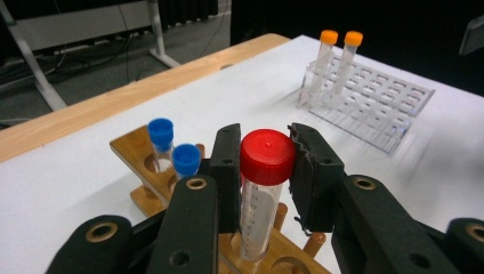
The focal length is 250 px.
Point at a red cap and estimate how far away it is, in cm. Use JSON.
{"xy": [267, 151], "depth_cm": 8.4}
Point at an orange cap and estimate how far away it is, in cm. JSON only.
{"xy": [353, 38], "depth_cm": 32.3}
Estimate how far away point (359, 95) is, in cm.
32.4
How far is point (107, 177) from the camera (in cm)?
27.7
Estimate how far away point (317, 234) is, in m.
0.163
